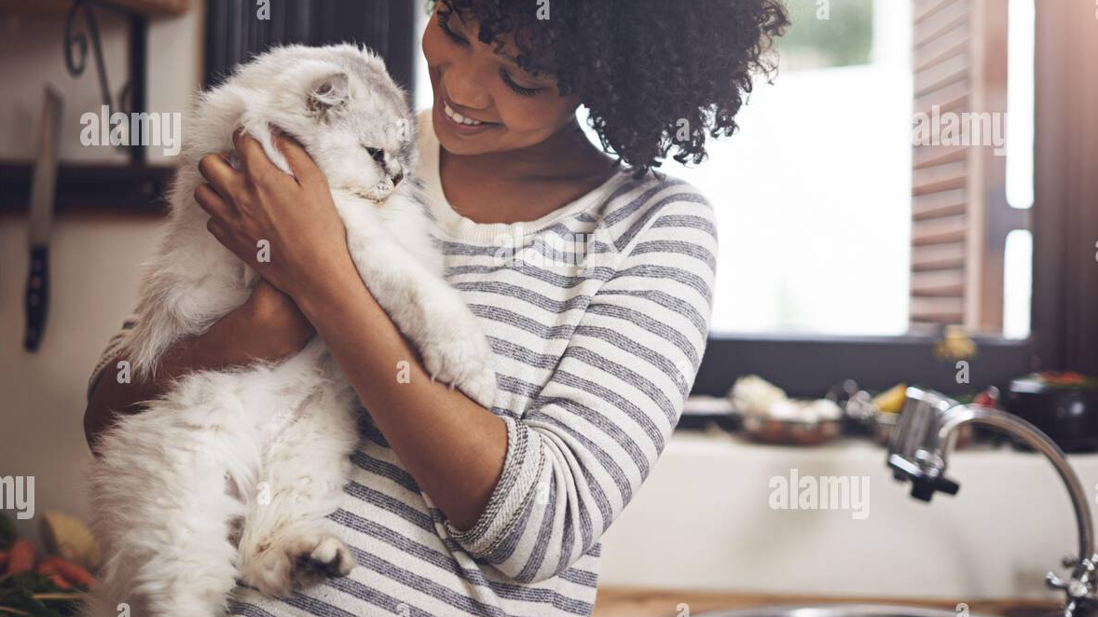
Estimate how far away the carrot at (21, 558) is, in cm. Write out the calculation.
Endpoints: (21, 538), (21, 573)
Actual span ~ 4.5 cm
Span in pixels = 573 - 538 = 35 px
Focal length ~ 950 px
Distance from the camera = focal length * actual span / span in pixels = 950 * 4.5 / 35 = 122.1 cm
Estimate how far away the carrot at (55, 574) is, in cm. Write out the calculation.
Endpoints: (38, 562), (77, 587)
Actual span ~ 5.9 cm
Span in pixels = sqrt((77 - 38)**2 + (587 - 562)**2) = 46 px
Distance from the camera = focal length * actual span / span in pixels = 950 * 5.9 / 46 = 121.8 cm
